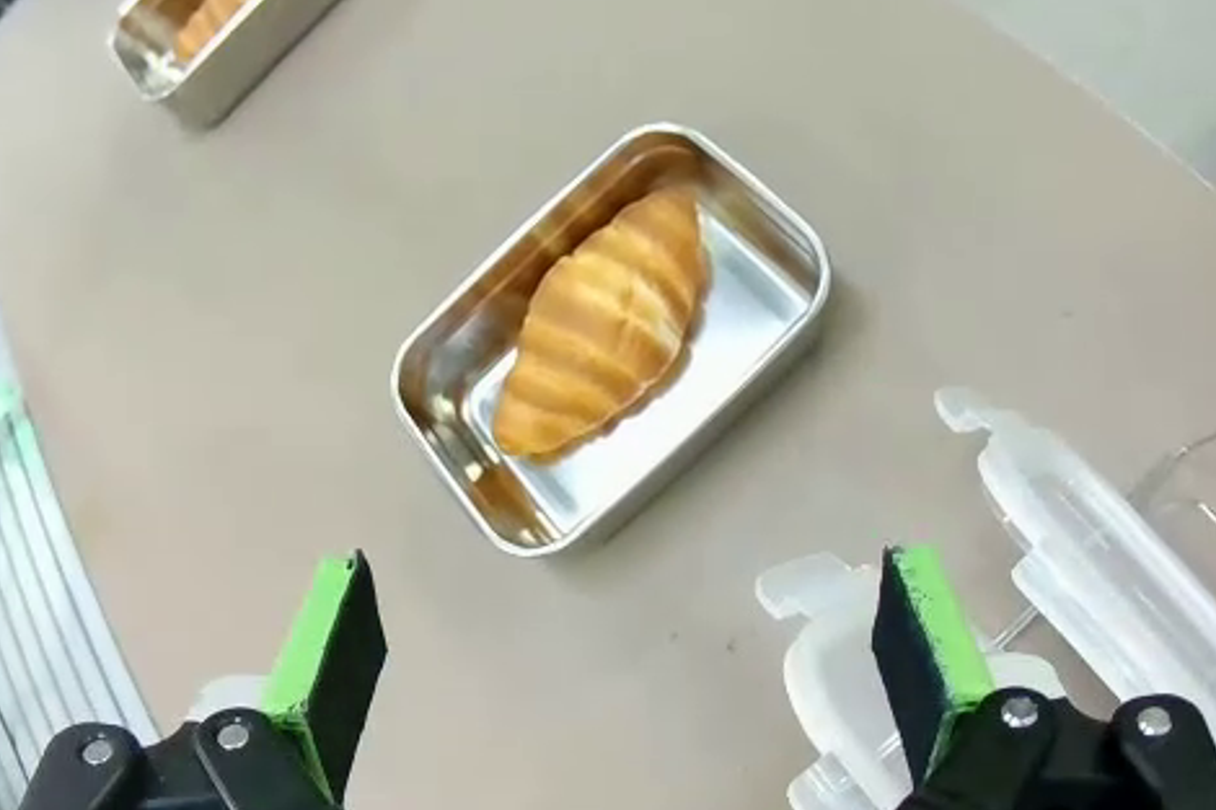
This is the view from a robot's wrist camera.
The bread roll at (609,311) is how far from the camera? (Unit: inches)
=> 16.0
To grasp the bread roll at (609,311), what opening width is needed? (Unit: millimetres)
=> 68
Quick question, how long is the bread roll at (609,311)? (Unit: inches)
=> 5.1
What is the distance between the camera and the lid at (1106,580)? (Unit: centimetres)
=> 19.9
